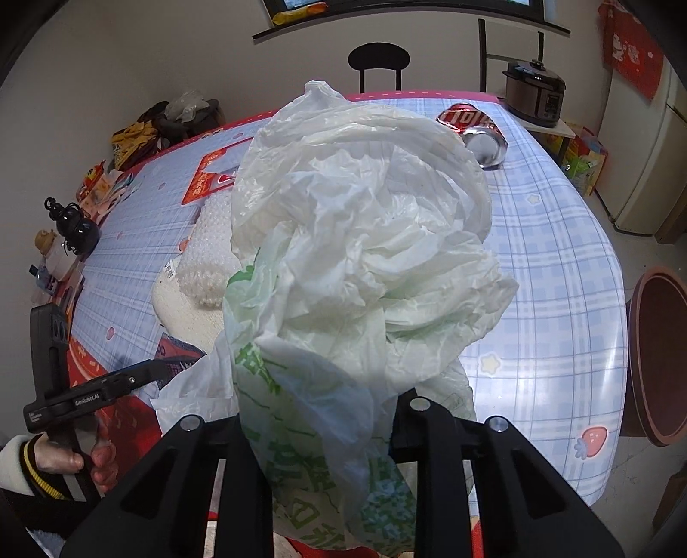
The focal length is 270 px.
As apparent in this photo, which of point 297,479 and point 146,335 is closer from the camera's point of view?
point 297,479

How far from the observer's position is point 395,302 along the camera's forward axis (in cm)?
8.4

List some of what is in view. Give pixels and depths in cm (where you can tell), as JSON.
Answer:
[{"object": "chair", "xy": [378, 64], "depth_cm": 73.7}, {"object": "crushed red cola can", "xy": [472, 129], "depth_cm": 24.5}, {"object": "cooker", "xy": [535, 92]}]

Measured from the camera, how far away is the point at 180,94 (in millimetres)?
1024

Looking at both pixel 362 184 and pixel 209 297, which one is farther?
pixel 209 297

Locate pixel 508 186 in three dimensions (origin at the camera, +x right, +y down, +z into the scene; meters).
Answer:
(0.198, -0.113, 0.260)

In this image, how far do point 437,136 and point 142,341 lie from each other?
39.4 centimetres

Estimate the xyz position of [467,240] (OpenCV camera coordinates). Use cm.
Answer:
(4.6, -1.4, 9.1)

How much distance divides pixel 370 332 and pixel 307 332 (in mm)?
19

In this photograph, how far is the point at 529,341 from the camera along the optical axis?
174 millimetres

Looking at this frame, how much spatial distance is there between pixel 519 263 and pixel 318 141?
216mm

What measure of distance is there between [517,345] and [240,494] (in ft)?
0.702

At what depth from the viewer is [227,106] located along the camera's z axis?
1.140 meters

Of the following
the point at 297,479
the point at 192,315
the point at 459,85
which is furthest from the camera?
the point at 459,85

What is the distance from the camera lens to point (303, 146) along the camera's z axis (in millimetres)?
92

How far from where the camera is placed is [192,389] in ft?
0.314

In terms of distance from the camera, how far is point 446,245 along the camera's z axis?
86 mm

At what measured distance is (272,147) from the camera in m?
0.105
